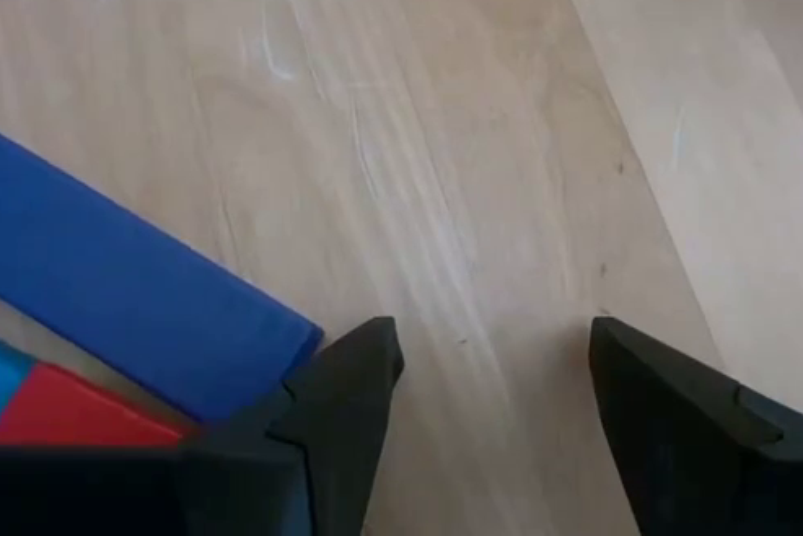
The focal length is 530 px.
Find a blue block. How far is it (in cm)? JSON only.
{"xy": [194, 333], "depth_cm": 9.6}
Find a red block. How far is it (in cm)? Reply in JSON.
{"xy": [59, 412], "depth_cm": 8.5}
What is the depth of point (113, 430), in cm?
8.6
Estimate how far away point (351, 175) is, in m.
0.118
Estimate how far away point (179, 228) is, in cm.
11.2
